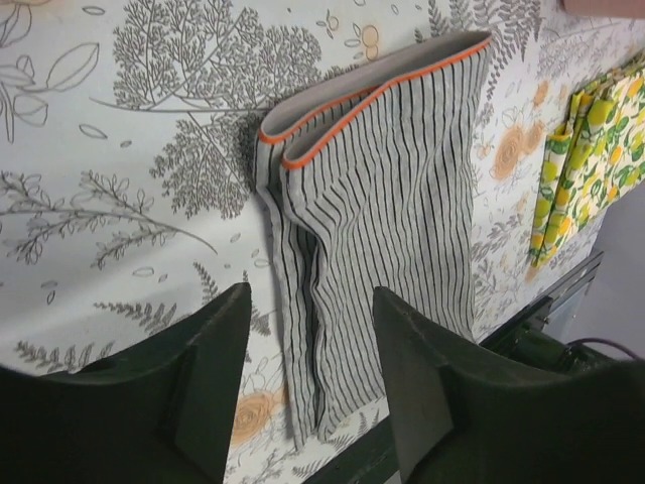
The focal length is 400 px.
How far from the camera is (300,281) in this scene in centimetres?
22.2

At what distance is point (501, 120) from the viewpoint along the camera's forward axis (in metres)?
0.303

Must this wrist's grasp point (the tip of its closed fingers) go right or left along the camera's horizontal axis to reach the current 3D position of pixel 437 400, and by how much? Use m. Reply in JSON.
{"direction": "right", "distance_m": 0.023}

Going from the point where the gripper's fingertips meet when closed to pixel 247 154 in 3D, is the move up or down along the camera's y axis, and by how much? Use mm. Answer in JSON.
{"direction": "up", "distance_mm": 58}

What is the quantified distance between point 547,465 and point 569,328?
2.860 ft

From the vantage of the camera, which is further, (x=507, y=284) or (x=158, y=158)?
(x=507, y=284)

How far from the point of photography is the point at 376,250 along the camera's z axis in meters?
0.261

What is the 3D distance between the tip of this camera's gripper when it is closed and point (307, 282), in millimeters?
77

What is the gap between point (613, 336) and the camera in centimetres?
71.6

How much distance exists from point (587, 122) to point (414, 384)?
0.390 metres

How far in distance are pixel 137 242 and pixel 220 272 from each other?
0.142 ft

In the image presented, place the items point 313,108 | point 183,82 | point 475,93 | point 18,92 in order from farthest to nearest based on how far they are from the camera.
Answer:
1. point 475,93
2. point 313,108
3. point 183,82
4. point 18,92

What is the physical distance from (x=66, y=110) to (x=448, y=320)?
319mm

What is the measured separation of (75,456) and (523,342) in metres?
0.574

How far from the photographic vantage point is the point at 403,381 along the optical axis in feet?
0.308

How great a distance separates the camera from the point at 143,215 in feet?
0.513

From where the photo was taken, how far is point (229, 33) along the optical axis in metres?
0.150

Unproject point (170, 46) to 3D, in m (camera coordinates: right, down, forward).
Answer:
(-0.051, -0.071, 0.139)

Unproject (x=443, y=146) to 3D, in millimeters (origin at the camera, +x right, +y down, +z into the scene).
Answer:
(80, -61, 244)

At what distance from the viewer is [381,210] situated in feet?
0.808

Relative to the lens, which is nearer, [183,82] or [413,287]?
[183,82]

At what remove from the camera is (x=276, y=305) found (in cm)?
22.4

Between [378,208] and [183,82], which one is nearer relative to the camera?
[183,82]

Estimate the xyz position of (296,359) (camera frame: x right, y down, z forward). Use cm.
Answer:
(-1.1, 7.1, 24.7)

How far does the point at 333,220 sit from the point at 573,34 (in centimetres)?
29.1

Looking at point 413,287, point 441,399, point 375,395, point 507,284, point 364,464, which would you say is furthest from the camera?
point 507,284

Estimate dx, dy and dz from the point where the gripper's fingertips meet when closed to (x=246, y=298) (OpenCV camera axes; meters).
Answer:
(-0.022, 0.000, -0.016)
